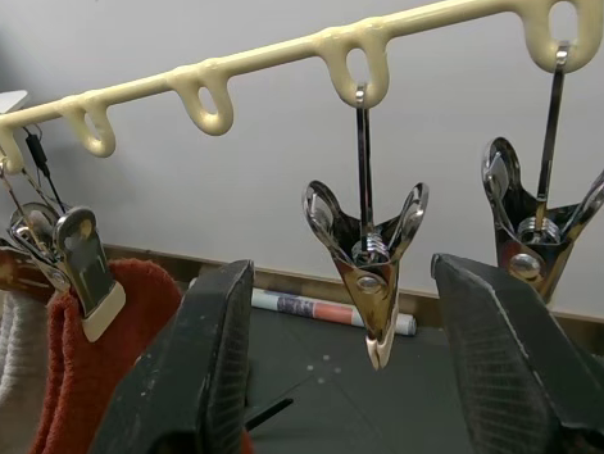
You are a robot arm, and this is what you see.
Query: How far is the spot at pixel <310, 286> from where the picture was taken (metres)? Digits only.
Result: 1.190
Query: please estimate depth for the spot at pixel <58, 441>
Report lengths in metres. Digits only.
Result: 0.170
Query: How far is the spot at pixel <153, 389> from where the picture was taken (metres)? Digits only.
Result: 0.065
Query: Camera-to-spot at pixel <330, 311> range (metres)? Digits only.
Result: 1.137
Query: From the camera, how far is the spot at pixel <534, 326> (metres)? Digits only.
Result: 0.071
